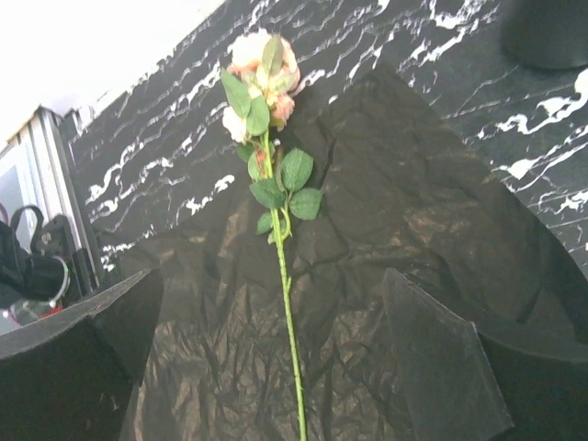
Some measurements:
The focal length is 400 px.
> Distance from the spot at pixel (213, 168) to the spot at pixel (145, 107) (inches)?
They're about 6.7 inches apart.
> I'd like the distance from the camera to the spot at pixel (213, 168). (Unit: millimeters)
The spot at pixel (213, 168) sits about 480 millimeters away.
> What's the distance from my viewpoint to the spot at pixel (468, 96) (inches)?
The spot at pixel (468, 96) sits about 15.0 inches away.
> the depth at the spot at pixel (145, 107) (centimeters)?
I'd estimate 56.0 centimeters.
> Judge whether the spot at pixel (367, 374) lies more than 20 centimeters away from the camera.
Yep
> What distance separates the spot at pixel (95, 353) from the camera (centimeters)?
It's 9.7 centimeters away.
